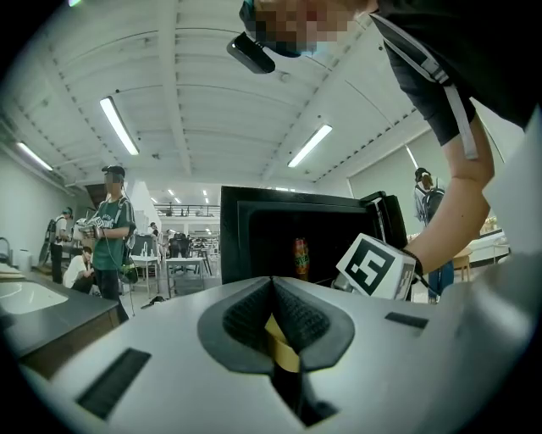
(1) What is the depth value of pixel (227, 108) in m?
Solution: around 1.73 metres
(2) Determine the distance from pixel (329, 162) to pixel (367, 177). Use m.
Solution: around 1.25 metres
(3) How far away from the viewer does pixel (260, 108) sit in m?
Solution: around 1.84 metres
